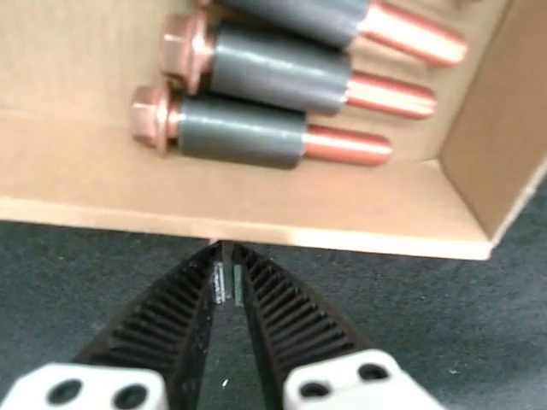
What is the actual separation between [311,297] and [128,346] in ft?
0.154

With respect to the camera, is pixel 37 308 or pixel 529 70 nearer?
pixel 529 70

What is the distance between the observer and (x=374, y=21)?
115 millimetres

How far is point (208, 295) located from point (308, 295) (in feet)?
0.098

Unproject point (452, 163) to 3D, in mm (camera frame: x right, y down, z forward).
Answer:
(68, -15, 149)

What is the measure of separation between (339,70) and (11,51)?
0.107m

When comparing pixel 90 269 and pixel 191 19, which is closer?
pixel 191 19

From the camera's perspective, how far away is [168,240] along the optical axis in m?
0.163

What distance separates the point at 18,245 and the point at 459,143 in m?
0.184

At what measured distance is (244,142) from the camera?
5.06 inches

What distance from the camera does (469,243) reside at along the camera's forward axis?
5.00 inches

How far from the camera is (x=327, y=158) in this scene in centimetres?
14.3

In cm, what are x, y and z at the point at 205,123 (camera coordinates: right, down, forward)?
(-2.2, -2.6, 12.5)

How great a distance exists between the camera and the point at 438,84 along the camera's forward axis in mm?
140

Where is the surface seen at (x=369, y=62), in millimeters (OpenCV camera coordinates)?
(33, -49, 135)

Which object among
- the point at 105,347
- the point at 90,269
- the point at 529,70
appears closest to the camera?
the point at 105,347

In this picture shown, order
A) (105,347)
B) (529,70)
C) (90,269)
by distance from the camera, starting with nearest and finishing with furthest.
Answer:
(105,347), (529,70), (90,269)

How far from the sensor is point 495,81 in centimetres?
13.0

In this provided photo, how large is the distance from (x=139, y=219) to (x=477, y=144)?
0.382ft

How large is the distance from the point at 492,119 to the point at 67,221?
13.9 cm

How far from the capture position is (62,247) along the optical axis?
16.6 cm

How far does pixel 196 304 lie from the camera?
0.103m

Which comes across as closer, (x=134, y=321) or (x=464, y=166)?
(x=134, y=321)
